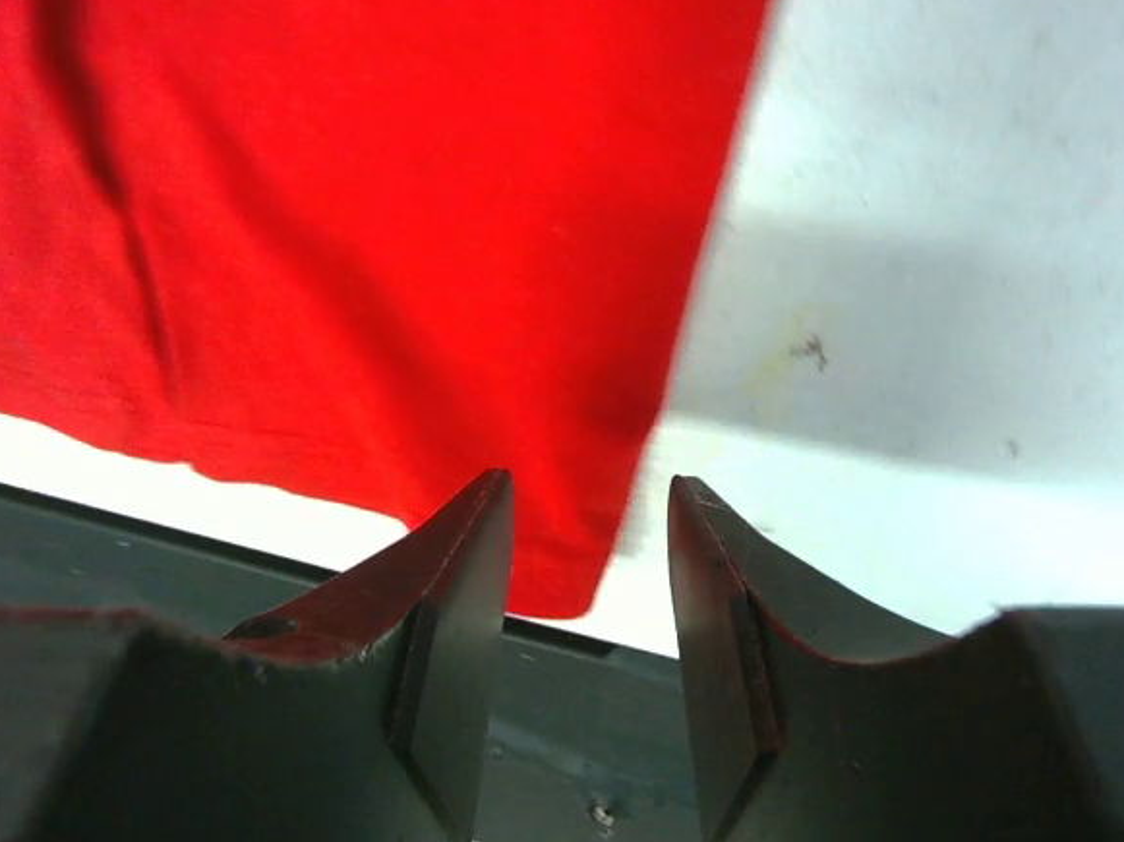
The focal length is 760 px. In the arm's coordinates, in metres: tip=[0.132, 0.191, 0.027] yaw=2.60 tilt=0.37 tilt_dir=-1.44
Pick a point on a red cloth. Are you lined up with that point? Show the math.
Red cloth: at (347, 206)
Where the gripper would land: (620, 406)
Offset right in the image ≈ -0.059 m
Offset up in the image ≈ 0.043 m
Image right, in the arm's axes = (cos(yaw), sin(yaw)) = (cos(2.60), sin(2.60)) = (-0.857, 0.516)
Image up, in the arm's axes = (-sin(yaw), cos(yaw)) = (-0.516, -0.857)
Move = offset right * image right + offset up * image up = -0.059 * (-0.857, 0.516) + 0.043 * (-0.516, -0.857) = (0.028, -0.067) m
New position = tip + move = (0.132, 0.191) + (0.028, -0.067) = (0.160, 0.124) m
Distance to move = sqrt(0.028^2 + (-0.067)^2) = 0.073 m
Lined up (within 0.02 m)? 0.073 >= 0.02, so no
